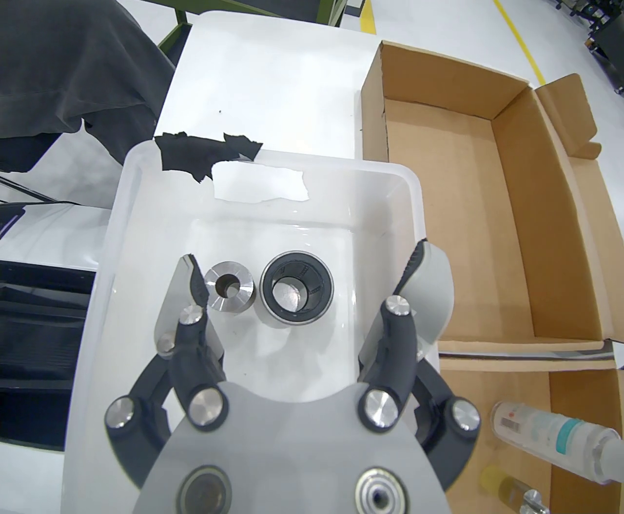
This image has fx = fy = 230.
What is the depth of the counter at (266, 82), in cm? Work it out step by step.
Physical size: about 24.3 cm
Opposite edges: (176, 70), (357, 95)
Size in the image = sqrt((357 - 176)^2 + (95 - 70)^2) = 183 px
Distance = focal length * physical size / size in the image = 230 * 24.3 / 183 = 30.5 cm
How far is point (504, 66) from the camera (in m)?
1.48
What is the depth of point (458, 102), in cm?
30.8
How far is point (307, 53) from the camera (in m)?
0.33
